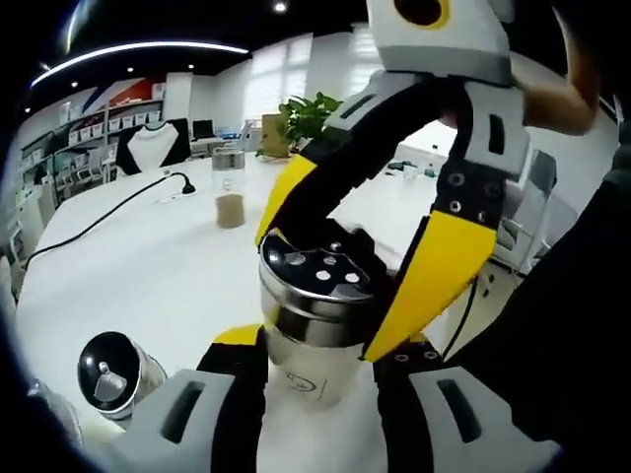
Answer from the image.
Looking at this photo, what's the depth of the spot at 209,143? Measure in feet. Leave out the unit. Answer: 8.2
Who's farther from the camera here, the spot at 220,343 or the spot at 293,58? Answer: spot at 293,58
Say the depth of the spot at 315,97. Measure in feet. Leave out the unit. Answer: 8.2
